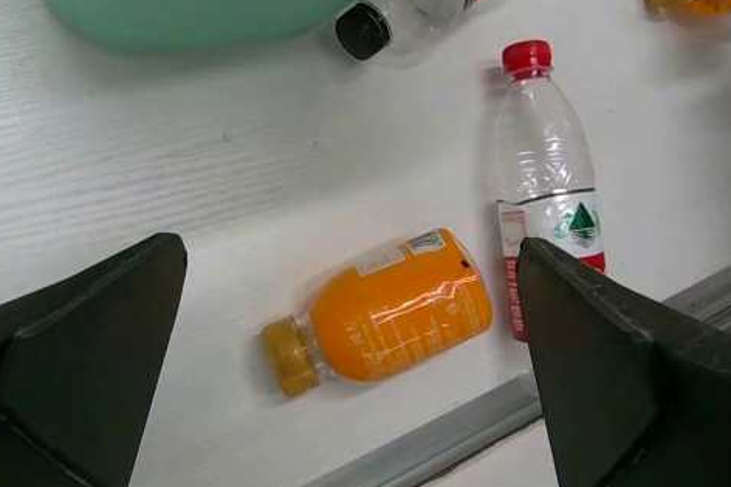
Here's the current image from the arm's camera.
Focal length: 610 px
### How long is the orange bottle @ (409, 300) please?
I make the orange bottle @ (409, 300) about 11.6 centimeters.

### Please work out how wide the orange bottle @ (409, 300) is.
About 6.0 centimeters.

